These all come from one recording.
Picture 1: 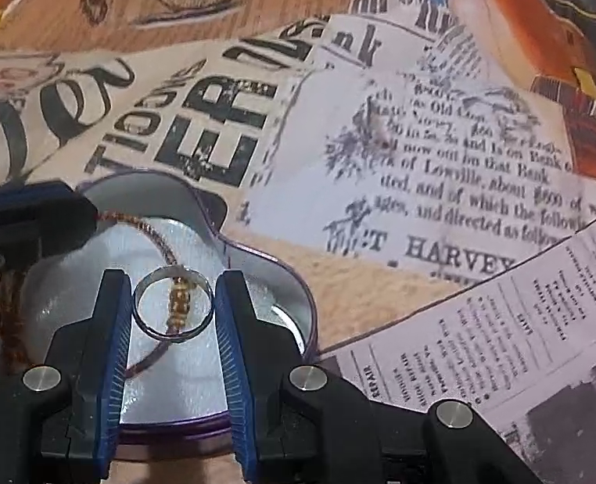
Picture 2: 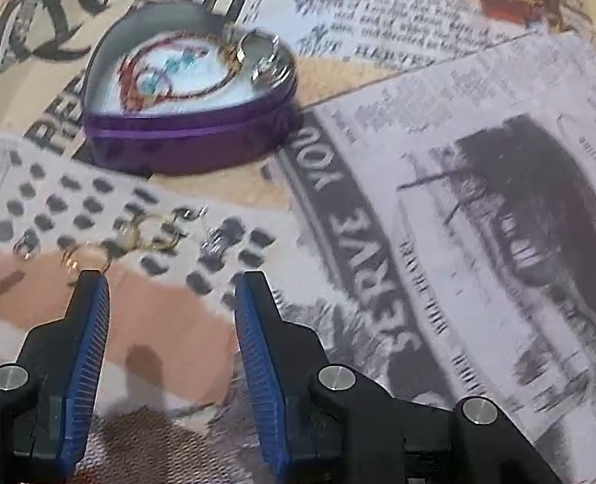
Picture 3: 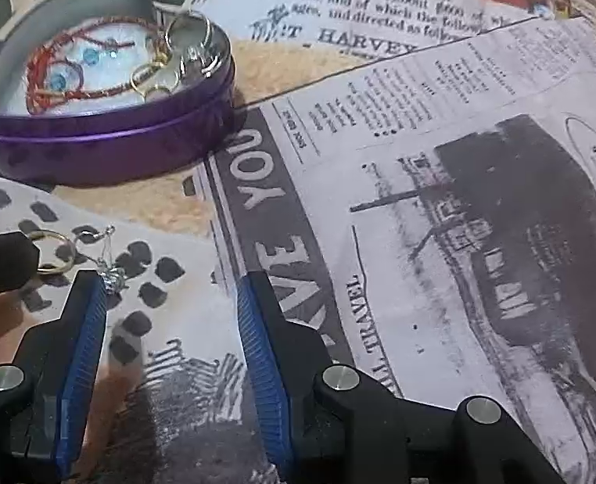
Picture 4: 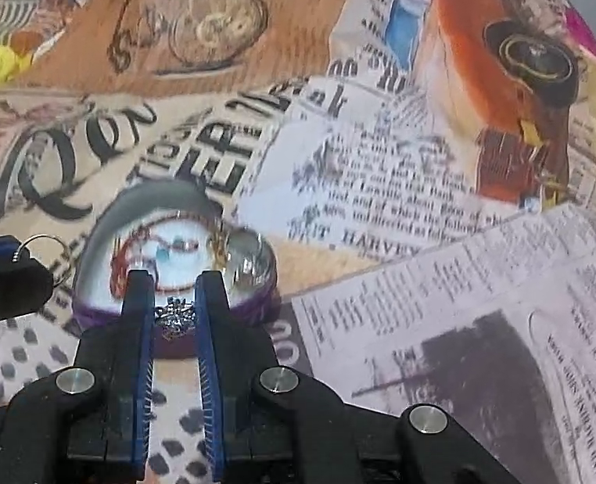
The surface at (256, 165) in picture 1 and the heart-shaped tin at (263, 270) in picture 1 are 74mm apart.
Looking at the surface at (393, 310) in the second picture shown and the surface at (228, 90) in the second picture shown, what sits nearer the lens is the surface at (393, 310) in the second picture shown.
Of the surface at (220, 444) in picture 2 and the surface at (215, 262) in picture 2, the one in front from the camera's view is the surface at (220, 444) in picture 2.
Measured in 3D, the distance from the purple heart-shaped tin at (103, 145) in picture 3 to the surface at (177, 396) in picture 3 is 89mm.
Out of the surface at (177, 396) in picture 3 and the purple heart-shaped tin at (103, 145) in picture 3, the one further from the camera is the purple heart-shaped tin at (103, 145) in picture 3.
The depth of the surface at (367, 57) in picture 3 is 207mm.
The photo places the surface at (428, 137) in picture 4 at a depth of 357mm.
